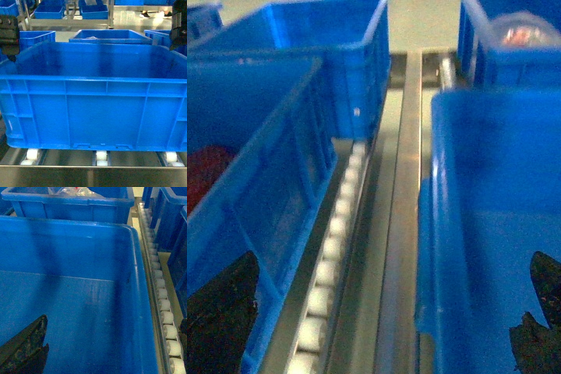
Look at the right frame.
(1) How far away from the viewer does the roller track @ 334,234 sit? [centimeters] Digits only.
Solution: 42.0
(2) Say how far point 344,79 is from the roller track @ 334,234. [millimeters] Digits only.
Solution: 247
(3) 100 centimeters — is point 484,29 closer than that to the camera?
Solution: yes
